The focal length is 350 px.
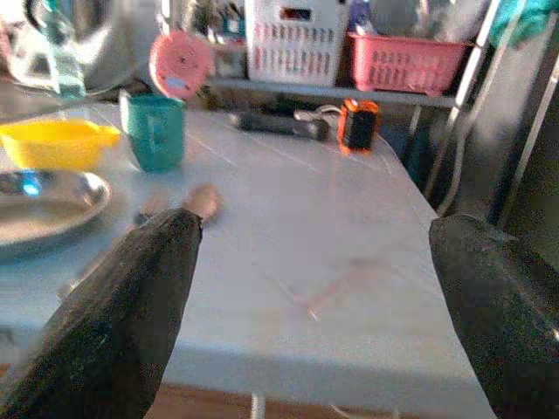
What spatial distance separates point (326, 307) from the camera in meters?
0.255

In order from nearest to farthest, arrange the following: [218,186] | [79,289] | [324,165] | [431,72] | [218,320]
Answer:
[79,289] < [218,320] < [218,186] < [324,165] < [431,72]

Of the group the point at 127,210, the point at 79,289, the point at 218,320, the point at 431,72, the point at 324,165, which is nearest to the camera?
the point at 79,289

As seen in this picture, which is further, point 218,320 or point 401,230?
point 401,230

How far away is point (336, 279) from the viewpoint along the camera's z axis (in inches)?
11.34

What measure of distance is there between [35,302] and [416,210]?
0.387 metres

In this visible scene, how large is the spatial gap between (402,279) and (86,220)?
270 mm

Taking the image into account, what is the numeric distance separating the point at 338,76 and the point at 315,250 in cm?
65.3

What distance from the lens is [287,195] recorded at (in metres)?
0.443

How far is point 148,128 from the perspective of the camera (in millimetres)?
433

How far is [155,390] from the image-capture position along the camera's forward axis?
70 mm

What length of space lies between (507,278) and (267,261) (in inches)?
9.74

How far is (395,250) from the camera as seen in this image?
13.41 inches

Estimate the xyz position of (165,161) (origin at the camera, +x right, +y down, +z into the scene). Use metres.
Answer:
(-0.150, -0.056, 0.464)

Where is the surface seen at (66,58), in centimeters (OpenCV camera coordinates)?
(-52.2, -35.7, 86.0)

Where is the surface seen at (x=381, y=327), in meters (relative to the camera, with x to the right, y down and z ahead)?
(0.069, 0.084, 0.240)

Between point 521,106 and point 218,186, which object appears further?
point 521,106

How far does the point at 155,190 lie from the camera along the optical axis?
0.421 m

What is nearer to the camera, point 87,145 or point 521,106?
point 87,145

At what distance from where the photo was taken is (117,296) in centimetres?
6.1

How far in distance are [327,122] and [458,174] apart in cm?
36.7

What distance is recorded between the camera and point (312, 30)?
0.786m

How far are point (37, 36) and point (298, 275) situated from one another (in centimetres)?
115.7
